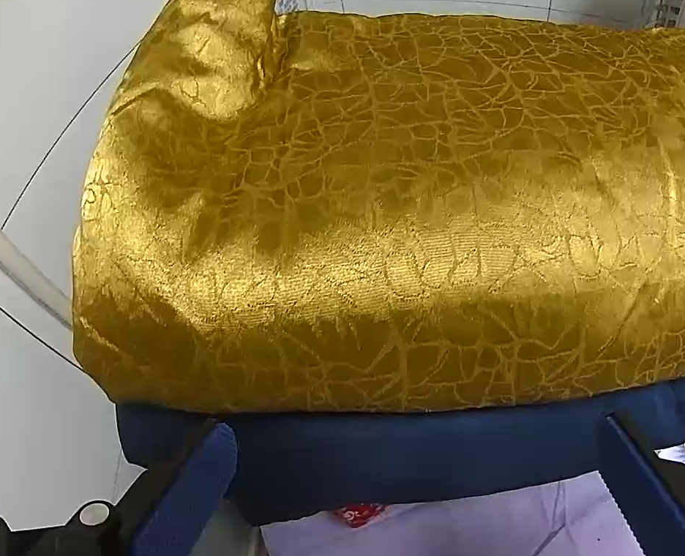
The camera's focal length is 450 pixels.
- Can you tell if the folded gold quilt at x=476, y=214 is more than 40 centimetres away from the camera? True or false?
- False.
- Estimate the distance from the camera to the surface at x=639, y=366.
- Approximately 16.3 centimetres.
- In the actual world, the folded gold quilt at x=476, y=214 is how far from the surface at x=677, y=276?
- Approximately 9.6 centimetres.
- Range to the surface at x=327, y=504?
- Approximately 20.9 centimetres.
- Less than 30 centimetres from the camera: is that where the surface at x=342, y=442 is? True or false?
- True.
